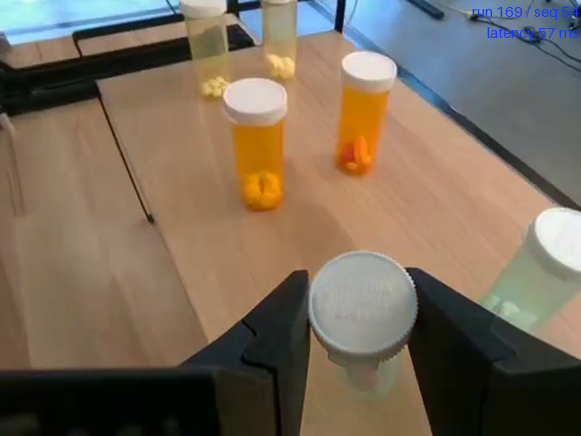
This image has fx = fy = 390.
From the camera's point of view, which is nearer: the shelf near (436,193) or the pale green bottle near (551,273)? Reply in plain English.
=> The closer one is the pale green bottle.
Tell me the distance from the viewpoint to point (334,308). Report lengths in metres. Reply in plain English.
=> Close to 0.091m.
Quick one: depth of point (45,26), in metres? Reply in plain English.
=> 2.404m or so.
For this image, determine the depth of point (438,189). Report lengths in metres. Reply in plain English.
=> It's roughly 0.217m from the lens.
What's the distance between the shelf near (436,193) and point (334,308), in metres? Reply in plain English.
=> The distance is about 0.148m.
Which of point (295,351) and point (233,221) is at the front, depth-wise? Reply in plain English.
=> That would be point (295,351).
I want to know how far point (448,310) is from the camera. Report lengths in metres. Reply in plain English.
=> Around 0.076m.
